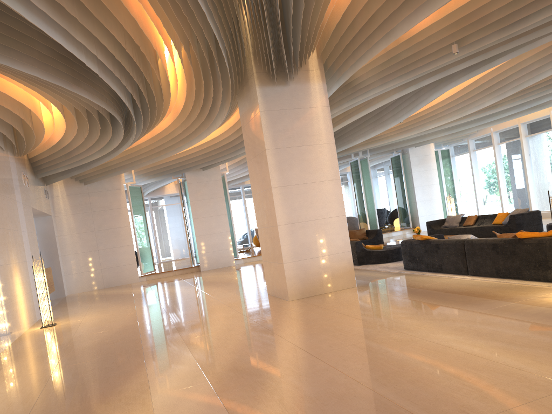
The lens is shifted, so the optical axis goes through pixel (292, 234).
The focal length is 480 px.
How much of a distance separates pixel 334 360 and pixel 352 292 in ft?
11.3

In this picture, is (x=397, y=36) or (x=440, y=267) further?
(x=440, y=267)

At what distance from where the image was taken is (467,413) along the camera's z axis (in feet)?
9.43

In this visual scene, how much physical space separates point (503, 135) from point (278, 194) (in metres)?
13.9

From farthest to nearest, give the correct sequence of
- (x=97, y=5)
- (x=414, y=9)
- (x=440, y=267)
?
(x=440, y=267) > (x=414, y=9) > (x=97, y=5)

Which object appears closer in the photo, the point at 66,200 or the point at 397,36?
the point at 397,36

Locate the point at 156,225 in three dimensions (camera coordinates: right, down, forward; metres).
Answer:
(-6.77, -0.45, 23.82)

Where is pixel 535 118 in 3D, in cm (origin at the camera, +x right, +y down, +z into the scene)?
(846, -406, 1668)

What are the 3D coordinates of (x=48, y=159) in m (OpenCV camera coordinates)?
(-6.26, -1.93, 12.26)

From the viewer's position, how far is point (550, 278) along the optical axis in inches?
238

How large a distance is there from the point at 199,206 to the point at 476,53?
11.1 metres

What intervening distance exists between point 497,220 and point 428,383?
11.0 metres

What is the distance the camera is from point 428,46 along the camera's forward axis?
7.87 m

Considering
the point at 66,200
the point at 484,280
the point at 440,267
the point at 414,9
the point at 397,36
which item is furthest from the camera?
the point at 66,200

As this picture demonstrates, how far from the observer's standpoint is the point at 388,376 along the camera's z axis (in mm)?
3692

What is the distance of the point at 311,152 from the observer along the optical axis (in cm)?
802

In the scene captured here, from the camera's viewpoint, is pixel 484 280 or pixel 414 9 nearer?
pixel 414 9

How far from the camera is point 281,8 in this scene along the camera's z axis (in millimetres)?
7896

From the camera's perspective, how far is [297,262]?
7892 mm

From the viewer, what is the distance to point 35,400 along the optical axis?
4.48m

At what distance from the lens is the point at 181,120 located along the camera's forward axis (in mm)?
10681

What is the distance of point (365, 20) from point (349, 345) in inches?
168

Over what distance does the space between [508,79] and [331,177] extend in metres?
5.79
